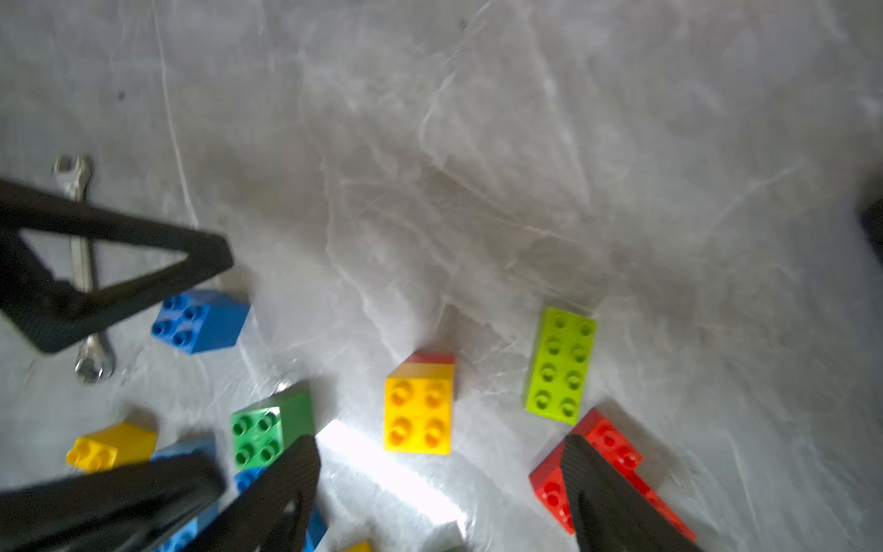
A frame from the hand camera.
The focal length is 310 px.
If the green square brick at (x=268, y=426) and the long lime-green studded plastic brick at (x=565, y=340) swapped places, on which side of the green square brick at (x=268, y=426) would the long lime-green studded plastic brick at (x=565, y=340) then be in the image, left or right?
left
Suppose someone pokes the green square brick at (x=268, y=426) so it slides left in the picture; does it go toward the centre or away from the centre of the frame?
away from the centre
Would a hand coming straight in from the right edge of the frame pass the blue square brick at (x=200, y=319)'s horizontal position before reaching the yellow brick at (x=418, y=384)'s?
no
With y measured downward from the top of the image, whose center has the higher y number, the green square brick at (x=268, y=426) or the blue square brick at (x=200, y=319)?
the green square brick
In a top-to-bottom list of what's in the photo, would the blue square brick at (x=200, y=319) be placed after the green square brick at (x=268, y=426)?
no
